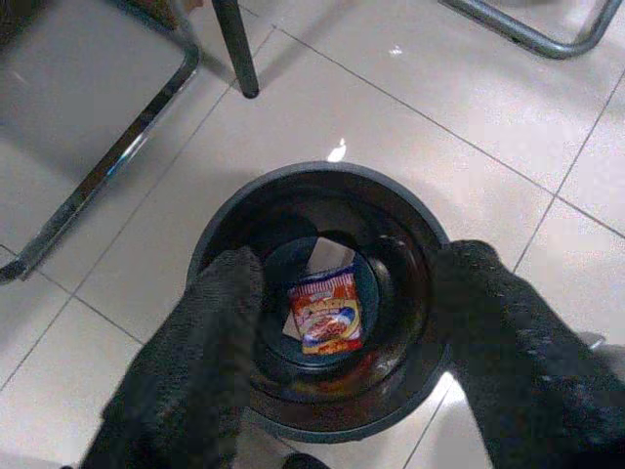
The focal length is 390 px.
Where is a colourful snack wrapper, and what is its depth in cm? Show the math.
Position in the image: (324, 302)
Endpoints: (319, 274), (333, 353)
Size in pixels = √((333 - 319)² + (353 - 274)²) = 80 px
Real size ≈ 12.1 cm
Depth = focal length × real size / size in pixels = 390 × 12.1 / 80 = 59.0 cm
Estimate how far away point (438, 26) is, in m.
0.726
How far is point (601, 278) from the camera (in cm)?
65.2
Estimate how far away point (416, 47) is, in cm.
71.6
